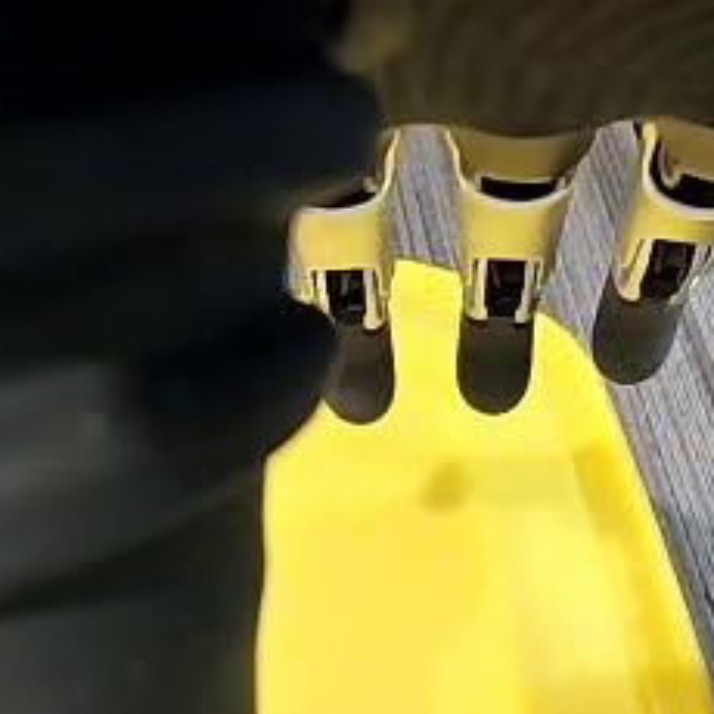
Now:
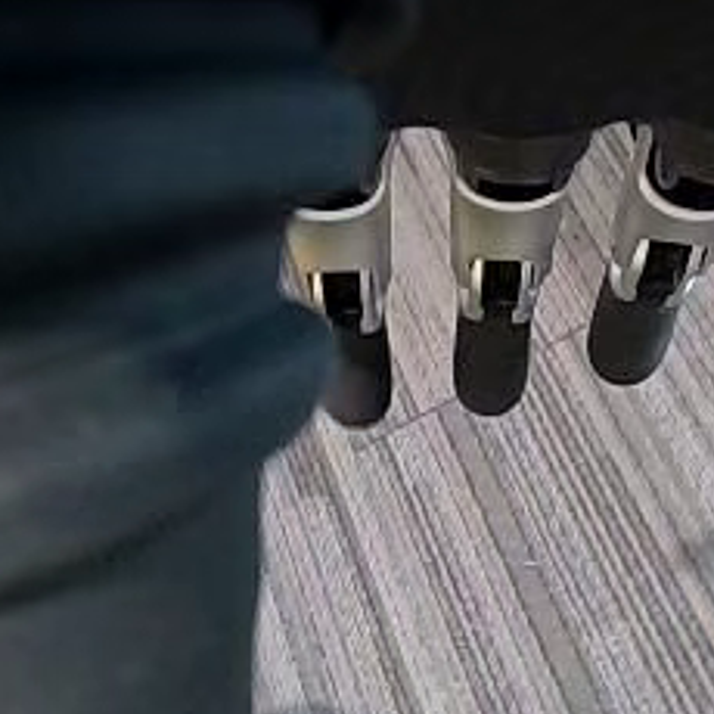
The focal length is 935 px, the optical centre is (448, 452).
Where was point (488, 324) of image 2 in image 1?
on the gripper
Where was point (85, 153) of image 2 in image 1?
on the gripper
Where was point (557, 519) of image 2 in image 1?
out of view
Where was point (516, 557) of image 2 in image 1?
out of view
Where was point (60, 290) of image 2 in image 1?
on the gripper
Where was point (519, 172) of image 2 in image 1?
on the gripper
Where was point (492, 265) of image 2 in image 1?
on the gripper
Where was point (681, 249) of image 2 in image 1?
on the gripper
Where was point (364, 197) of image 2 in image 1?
on the gripper
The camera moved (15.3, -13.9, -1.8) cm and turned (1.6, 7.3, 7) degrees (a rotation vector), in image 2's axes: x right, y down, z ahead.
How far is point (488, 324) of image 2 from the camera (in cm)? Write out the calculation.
In image 1: it moves with the camera, so can't triangulate
Estimated depth ≈ 17.2 cm
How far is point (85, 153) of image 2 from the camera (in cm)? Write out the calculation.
In image 1: it moves with the camera, so can't triangulate
Estimated depth ≈ 4.4 cm
